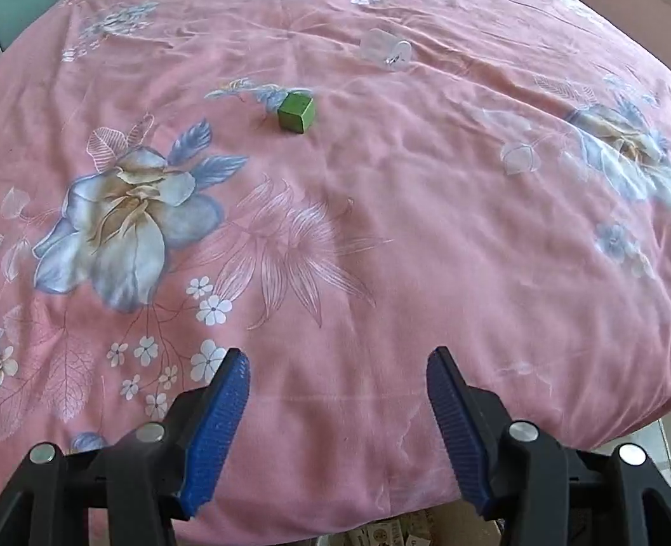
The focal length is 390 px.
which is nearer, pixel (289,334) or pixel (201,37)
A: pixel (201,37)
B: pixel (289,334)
B: pixel (289,334)
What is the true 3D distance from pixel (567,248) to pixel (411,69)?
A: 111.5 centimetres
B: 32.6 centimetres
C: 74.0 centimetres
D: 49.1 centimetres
B: 32.6 centimetres
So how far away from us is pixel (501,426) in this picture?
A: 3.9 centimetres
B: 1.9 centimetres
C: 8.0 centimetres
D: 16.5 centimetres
C: 8.0 centimetres
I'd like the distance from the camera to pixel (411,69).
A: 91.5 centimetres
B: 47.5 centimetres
B: 47.5 centimetres
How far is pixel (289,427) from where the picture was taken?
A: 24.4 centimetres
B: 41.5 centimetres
A: 24.4 centimetres
